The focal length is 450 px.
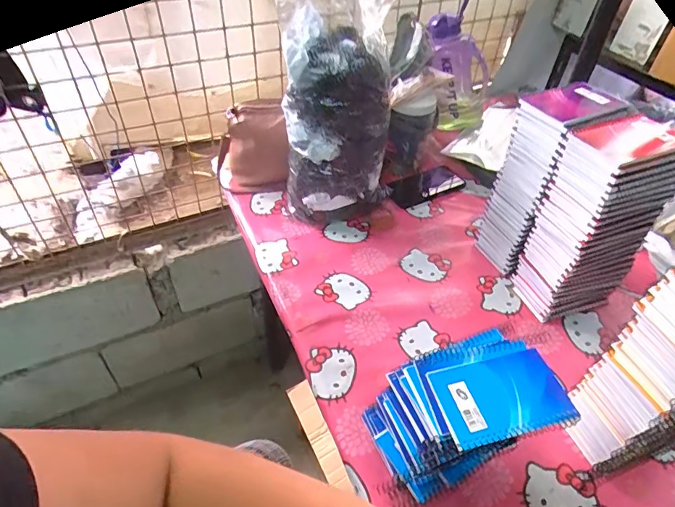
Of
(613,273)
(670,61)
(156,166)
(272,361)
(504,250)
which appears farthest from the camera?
(156,166)

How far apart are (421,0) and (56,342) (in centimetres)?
112.7

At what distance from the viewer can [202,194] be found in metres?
2.20

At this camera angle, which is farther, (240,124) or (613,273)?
(240,124)

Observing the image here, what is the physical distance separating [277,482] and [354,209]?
577mm

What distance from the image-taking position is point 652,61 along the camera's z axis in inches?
38.58

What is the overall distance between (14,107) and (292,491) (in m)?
0.83

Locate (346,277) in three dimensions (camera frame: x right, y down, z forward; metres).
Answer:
(0.015, 0.040, 0.750)

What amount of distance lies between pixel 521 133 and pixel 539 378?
0.36m

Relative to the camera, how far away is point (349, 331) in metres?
0.68

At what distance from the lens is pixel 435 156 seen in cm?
101.0

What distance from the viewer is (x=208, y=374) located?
4.333ft

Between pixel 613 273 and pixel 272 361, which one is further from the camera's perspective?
pixel 272 361

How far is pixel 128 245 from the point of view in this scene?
39.42 inches

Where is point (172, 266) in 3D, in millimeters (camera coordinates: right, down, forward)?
(-394, 30, 1080)

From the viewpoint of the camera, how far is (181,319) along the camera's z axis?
1.17m

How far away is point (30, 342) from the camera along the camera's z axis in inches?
39.20

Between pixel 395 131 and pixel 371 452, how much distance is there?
617 millimetres

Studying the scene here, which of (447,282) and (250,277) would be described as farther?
(250,277)

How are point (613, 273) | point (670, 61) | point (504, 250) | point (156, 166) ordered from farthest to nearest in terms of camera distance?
point (156, 166), point (670, 61), point (504, 250), point (613, 273)

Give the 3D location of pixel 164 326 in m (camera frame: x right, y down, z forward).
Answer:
(-0.443, 0.186, 1.155)

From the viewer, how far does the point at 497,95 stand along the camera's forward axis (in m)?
1.26

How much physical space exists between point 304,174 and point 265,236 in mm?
140
